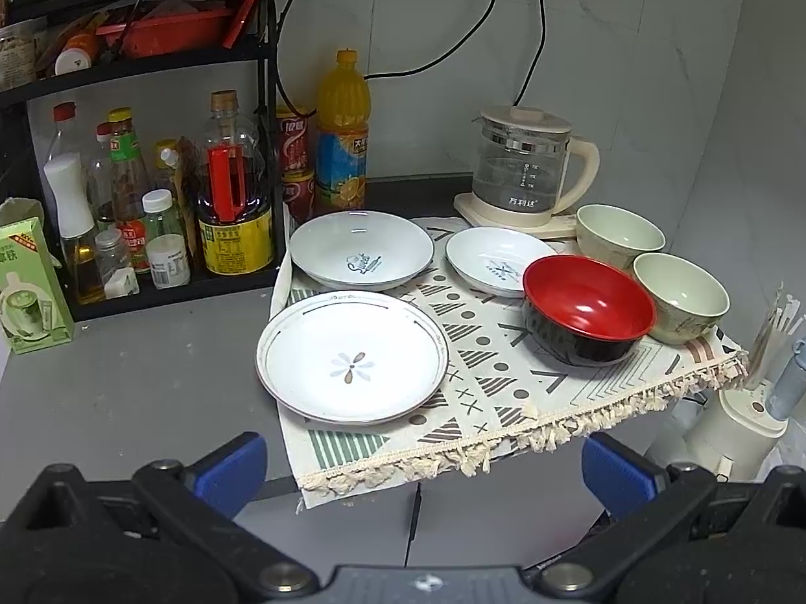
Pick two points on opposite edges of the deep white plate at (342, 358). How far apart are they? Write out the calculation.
Physical span ~ 19.5 cm
Edge pixels: (256, 358), (447, 358)
Apparent span = 447 - 256 = 191 px
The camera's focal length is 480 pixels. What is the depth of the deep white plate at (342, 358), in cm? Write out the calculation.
Distance from the camera = focal length * physical span / apparent span = 480 * 19.5 / 191 = 49.0 cm
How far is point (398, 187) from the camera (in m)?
0.816
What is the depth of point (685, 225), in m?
1.235
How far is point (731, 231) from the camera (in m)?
1.091
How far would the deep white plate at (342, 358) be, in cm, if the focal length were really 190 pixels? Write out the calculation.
Distance from the camera = focal length * physical span / apparent span = 190 * 19.5 / 191 = 19.4 cm
